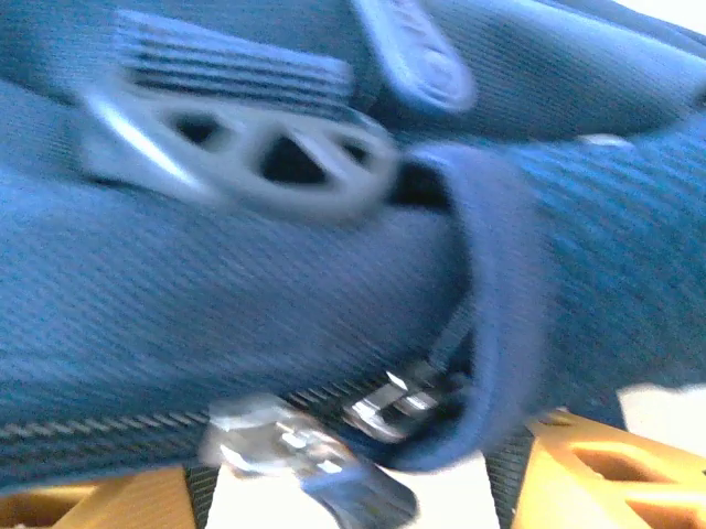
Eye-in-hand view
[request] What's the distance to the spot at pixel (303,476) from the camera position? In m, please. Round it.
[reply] 0.07 m
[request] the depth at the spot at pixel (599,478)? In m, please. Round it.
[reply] 0.06 m
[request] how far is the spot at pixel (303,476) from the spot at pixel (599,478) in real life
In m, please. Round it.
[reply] 0.04 m
